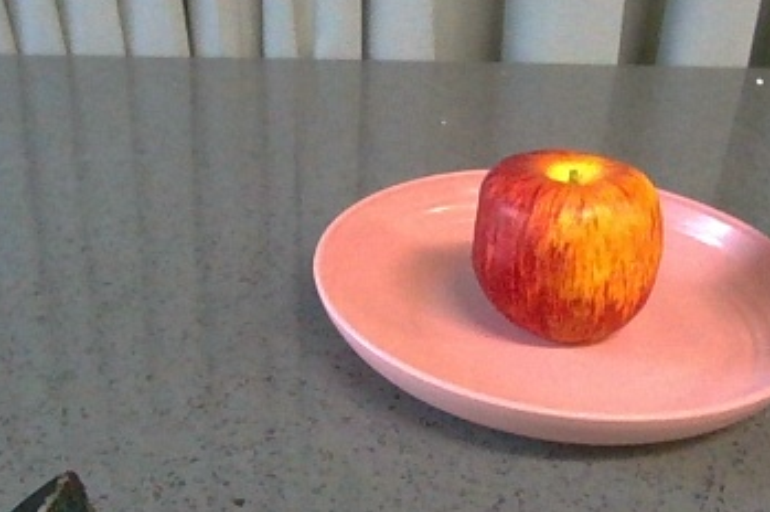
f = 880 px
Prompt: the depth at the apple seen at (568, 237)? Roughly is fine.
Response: 29 cm.

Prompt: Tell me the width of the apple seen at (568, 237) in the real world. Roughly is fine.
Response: 6 cm.

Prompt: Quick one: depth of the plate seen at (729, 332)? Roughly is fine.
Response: 34 cm.

